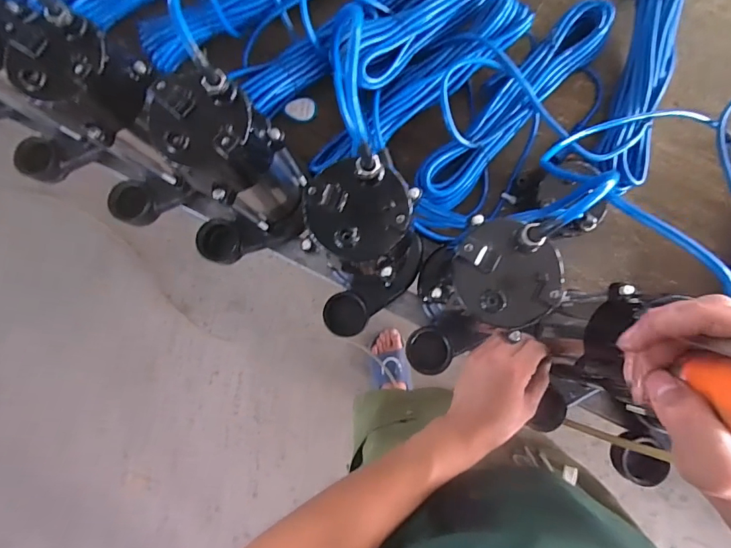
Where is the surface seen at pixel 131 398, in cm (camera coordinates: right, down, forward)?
(-70.7, 37.6, 137.3)

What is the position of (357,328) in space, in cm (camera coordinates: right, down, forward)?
(-0.9, 6.6, 53.6)

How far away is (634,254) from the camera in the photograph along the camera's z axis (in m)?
0.552

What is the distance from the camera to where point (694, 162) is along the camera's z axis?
1.858 feet

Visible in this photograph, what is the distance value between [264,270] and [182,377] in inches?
16.10

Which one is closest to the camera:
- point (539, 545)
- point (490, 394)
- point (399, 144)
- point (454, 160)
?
point (539, 545)

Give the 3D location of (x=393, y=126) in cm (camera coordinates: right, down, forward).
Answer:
(3.6, -18.4, 54.5)

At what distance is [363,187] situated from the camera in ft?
1.163

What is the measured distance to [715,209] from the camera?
56.5cm

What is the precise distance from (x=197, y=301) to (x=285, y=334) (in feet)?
0.968

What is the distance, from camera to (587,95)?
0.584 m

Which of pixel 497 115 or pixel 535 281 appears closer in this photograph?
pixel 535 281

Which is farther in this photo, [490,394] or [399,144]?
[399,144]

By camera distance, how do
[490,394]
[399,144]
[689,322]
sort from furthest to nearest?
[399,144], [490,394], [689,322]

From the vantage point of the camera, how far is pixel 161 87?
0.364 meters

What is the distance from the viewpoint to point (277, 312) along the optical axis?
1413 mm

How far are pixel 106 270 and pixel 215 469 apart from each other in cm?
70.2

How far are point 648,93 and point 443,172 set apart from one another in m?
0.278

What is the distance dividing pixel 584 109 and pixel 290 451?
124.0 cm

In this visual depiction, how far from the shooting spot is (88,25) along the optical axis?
0.387 m

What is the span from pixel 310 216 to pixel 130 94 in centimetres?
23.7

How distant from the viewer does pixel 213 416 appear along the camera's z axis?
1374 mm

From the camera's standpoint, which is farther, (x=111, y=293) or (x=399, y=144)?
(x=111, y=293)
